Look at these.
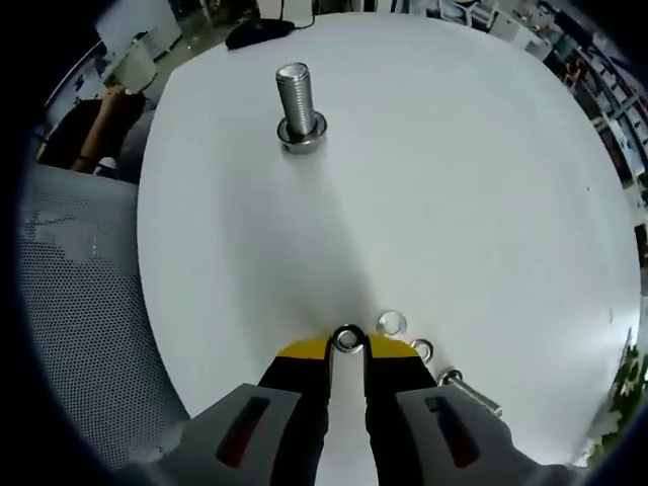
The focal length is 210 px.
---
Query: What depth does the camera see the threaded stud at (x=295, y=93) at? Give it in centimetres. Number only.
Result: 10.0
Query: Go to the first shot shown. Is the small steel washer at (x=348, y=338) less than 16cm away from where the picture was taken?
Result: yes
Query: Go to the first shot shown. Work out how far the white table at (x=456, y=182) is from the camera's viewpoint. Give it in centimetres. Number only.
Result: 14.7
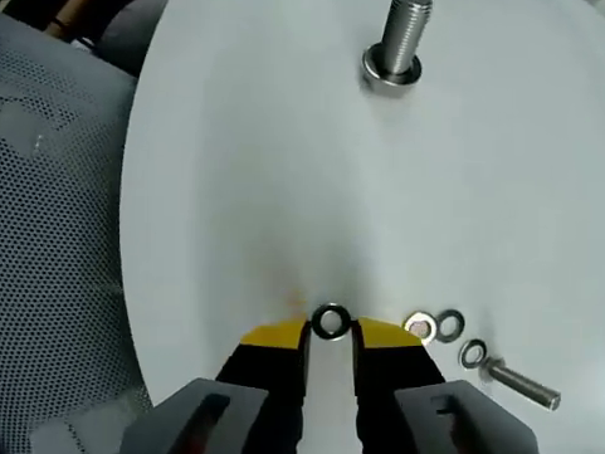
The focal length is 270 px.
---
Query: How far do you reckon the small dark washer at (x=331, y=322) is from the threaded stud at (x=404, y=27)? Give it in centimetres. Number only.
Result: 14.7
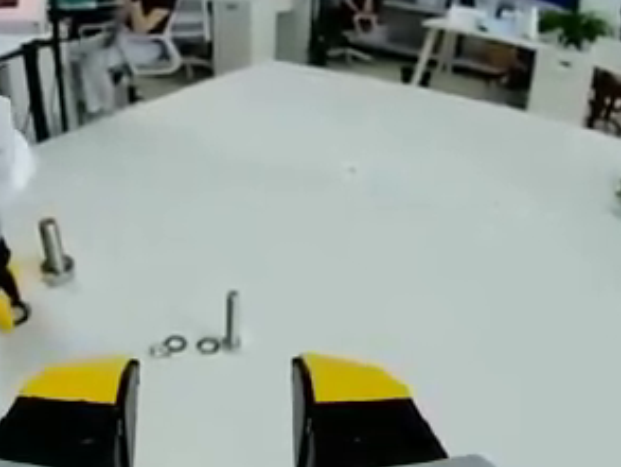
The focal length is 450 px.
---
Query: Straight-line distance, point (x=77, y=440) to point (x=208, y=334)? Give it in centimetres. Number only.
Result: 30.5
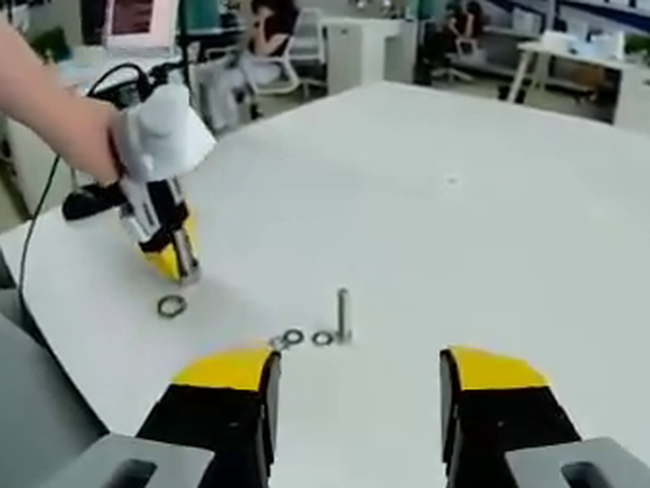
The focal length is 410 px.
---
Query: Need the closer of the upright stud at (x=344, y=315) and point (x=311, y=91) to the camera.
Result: upright stud at (x=344, y=315)
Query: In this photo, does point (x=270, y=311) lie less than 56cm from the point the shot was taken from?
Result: yes
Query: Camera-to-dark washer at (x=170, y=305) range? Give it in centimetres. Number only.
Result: 40.6
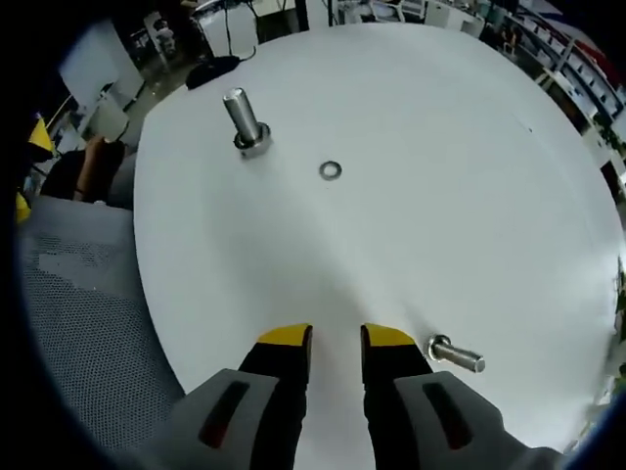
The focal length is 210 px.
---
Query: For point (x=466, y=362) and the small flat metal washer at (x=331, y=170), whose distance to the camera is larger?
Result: small flat metal washer at (x=331, y=170)
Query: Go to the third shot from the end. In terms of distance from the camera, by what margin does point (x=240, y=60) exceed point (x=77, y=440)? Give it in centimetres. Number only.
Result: 346.9
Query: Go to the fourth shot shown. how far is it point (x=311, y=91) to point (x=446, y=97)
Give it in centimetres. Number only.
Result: 304.6
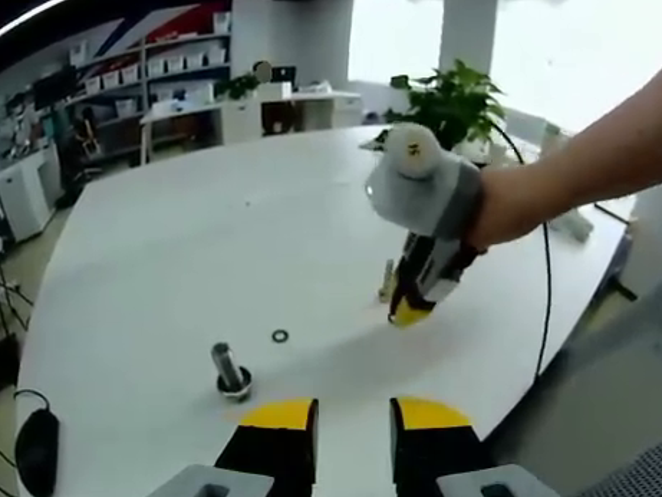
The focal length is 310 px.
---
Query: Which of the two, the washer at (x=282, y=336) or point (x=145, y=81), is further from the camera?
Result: point (x=145, y=81)
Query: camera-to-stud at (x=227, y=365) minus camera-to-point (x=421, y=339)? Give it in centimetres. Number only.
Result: -9.1
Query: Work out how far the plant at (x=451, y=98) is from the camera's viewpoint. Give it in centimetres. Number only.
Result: 82.9
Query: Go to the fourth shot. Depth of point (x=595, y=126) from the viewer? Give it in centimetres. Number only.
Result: 87.6
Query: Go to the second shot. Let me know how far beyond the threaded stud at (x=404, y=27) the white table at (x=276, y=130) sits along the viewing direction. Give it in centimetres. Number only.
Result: 5.0
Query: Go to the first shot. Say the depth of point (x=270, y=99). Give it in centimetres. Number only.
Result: 16.6
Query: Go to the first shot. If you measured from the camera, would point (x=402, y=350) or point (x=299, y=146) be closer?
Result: point (x=402, y=350)
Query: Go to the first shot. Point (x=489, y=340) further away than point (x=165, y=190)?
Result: no
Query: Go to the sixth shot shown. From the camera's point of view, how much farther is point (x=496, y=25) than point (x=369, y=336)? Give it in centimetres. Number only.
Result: 151.0
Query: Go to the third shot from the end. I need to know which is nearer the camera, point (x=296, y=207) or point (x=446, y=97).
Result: point (x=296, y=207)
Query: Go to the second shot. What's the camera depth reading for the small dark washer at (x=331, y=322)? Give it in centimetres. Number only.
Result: 12.5
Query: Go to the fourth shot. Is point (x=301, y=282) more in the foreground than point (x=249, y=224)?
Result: yes
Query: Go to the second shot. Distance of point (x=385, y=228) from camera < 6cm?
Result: no
